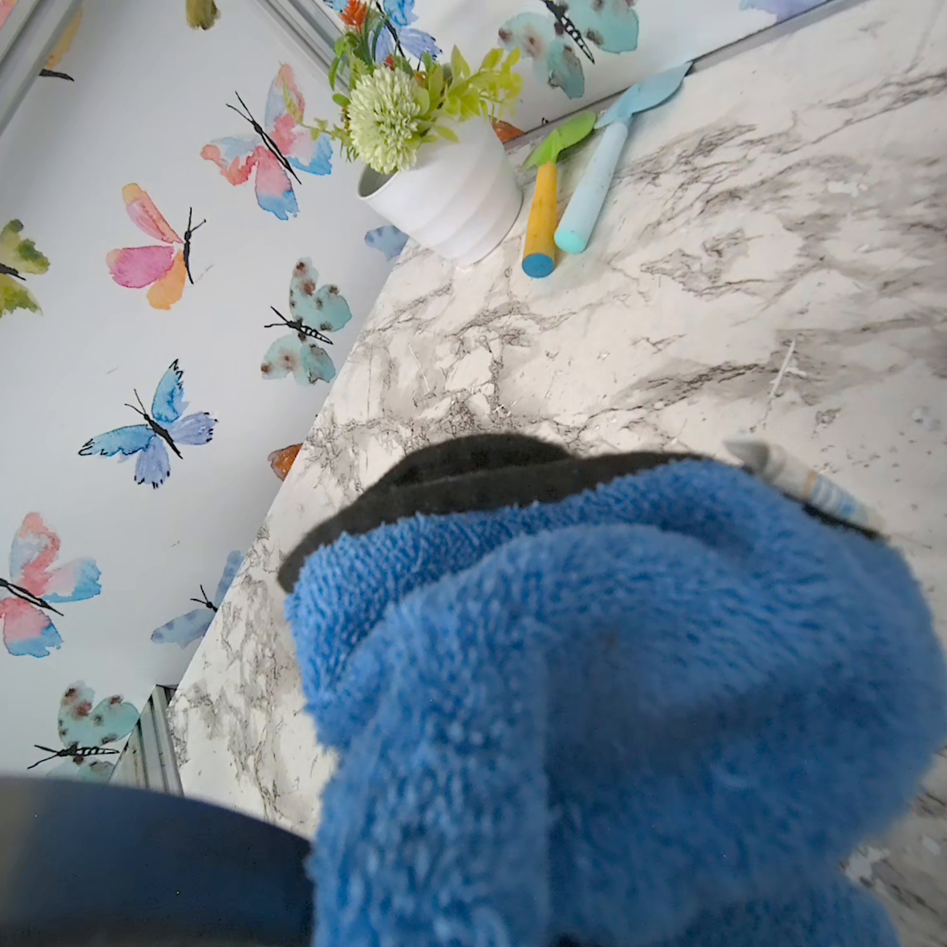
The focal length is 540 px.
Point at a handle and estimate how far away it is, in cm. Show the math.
Position in the image: (580, 218)
Endpoints: (566, 251), (617, 122)
Size in the image = sqrt((617 - 566)**2 + (251 - 122)**2) = 139 px
True size ~ 10.8 cm
Depth = focal length * true size / size in the image = 540 * 10.8 / 139 = 42.0 cm
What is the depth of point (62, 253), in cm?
55.5
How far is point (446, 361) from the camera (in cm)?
49.6
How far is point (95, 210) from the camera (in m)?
0.562
